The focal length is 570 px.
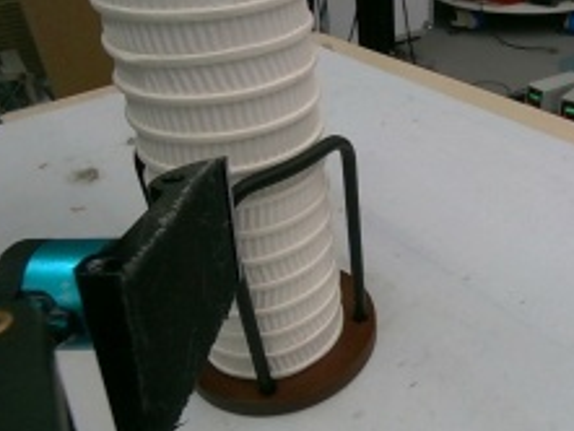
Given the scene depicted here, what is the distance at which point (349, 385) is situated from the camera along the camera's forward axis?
28.5 cm

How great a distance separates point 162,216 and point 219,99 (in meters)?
0.125

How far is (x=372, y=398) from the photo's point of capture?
0.275 metres

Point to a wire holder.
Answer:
(349, 224)

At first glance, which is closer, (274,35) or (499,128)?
(274,35)

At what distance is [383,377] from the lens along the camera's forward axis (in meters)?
0.285

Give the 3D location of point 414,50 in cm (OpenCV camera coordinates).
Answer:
(61.5, -79.8, 267.2)

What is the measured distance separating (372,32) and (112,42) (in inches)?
58.65

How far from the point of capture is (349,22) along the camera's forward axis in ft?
5.520

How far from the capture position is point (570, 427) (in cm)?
24.2

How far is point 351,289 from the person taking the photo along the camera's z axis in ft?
1.069

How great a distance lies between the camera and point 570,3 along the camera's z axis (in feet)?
8.453

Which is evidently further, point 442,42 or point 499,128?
point 442,42

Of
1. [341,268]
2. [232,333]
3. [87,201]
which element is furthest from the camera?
[87,201]

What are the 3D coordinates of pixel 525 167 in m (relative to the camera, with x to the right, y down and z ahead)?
(0.193, -0.039, 0.434)

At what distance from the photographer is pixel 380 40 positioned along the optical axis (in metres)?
1.605

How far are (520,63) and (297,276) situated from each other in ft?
8.092

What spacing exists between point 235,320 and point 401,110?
35.8 cm
